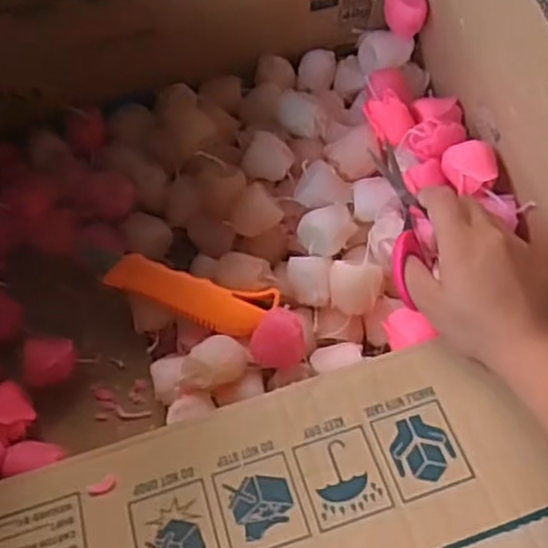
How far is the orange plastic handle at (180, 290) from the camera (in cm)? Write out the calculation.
Opposite edges: (104, 274), (263, 315)
True span ≈ 12.4 cm
Span in the image = √((263 − 104)² + (315 − 274)²) = 164 px
Focal length ≈ 730 px
Depth = focal length × true span / span in the image = 730 × 12.4 / 164 = 55.2 cm
